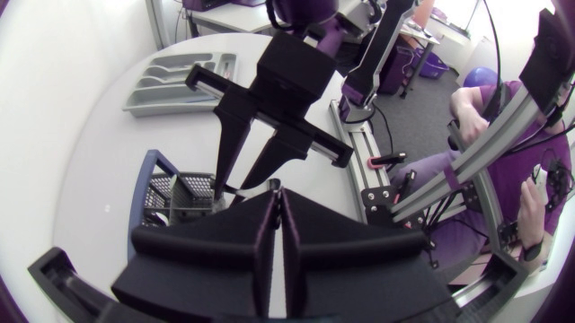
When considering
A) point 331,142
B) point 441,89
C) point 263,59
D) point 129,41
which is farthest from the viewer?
point 441,89

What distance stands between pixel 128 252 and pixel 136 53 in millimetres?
1136

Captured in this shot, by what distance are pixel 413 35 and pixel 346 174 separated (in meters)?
1.511

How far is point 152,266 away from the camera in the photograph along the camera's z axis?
0.112 feet

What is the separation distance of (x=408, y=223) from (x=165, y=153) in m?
0.596

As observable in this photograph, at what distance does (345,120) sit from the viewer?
490 millimetres

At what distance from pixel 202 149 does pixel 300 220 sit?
0.467 meters

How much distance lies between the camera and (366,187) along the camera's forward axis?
420mm

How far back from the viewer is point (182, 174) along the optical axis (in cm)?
31.7

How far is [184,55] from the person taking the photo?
0.649 m

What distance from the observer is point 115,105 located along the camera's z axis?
55.9 centimetres

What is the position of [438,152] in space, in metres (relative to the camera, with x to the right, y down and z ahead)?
(1.460, 0.059, 1.444)

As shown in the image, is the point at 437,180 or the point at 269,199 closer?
the point at 269,199

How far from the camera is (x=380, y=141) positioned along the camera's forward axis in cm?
147.3

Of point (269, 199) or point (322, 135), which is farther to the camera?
point (322, 135)

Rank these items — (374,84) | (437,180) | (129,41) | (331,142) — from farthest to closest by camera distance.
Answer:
(129,41) > (374,84) > (437,180) > (331,142)

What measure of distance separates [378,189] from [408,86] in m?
1.890

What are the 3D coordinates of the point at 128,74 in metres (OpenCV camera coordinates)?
(-0.651, -0.309, 0.661)

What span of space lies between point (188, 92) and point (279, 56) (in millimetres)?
545

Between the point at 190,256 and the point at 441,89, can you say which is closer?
the point at 190,256

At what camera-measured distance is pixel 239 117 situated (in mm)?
155

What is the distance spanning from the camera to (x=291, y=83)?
113 mm

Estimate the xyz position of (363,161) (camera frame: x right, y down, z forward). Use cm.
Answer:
(19.7, 3.4, 44.8)
